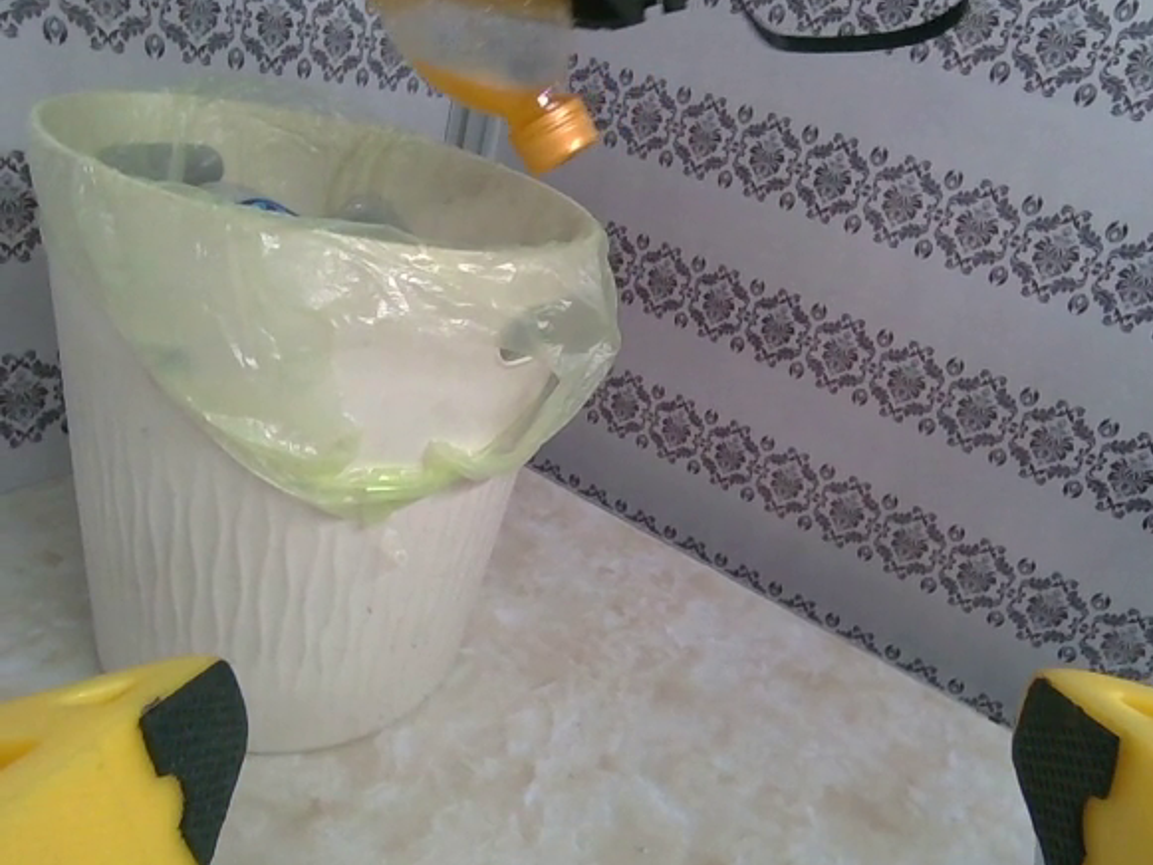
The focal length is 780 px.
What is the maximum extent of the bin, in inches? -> approx. 14.9 in
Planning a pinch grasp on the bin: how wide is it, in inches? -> approx. 10.0 in
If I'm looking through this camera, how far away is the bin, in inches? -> approx. 14.1 in
